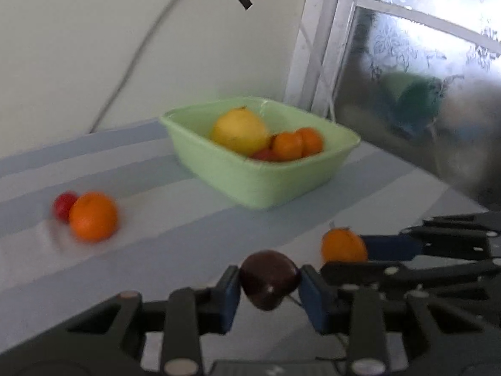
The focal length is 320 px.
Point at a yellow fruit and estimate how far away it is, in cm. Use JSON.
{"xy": [240, 130], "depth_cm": 30.8}
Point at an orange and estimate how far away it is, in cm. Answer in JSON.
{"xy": [93, 215], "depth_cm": 19.6}
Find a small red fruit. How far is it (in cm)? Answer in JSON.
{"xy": [65, 200], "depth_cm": 20.8}
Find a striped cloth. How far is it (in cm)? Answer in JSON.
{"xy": [8, 272], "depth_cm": 15.8}
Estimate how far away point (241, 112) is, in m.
0.32
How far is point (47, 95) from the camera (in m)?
0.31
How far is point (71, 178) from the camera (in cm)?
27.2
